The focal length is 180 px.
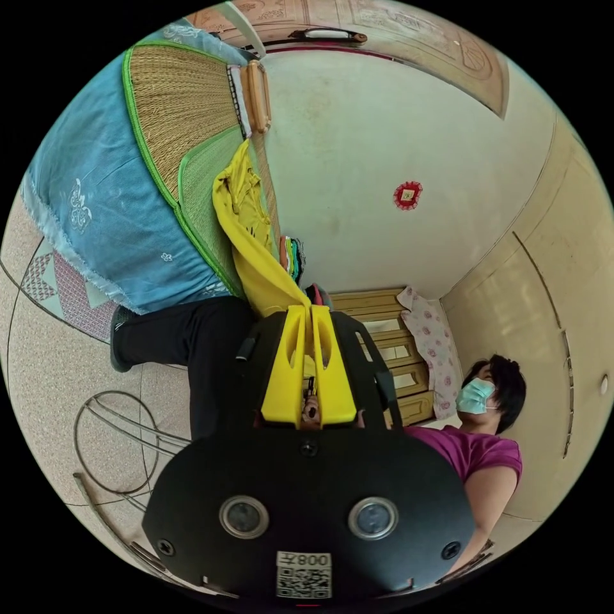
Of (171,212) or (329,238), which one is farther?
(329,238)

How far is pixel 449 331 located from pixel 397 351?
5.211 ft

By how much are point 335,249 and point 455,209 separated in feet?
4.795

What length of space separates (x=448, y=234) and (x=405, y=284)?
1.123 metres

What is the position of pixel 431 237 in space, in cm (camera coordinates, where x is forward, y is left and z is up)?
(174.2, -143.8, 88.4)

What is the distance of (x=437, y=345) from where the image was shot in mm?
2172

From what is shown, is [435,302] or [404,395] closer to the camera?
[404,395]

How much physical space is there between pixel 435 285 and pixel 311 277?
2216mm

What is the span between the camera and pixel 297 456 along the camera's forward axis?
45 mm

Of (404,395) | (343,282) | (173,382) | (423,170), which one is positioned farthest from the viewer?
(343,282)

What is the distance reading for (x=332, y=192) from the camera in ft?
4.351

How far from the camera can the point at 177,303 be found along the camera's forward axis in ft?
1.489

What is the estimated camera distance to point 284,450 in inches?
1.85

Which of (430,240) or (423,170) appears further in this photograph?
(430,240)

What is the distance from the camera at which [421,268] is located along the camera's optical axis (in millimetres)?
2289

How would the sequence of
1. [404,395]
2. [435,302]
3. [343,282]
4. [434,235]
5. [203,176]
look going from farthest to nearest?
[435,302]
[343,282]
[404,395]
[434,235]
[203,176]

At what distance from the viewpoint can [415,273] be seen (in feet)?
7.845

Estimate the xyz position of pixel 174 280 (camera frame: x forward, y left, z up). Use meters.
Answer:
(0.380, 0.350, 0.081)

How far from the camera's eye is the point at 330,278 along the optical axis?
7.952 feet

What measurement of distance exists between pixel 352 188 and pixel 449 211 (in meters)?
1.134

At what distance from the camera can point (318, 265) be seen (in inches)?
85.26

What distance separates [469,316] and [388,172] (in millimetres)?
2769

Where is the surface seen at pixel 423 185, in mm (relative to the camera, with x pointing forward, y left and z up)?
(1183, -1023, 1144)
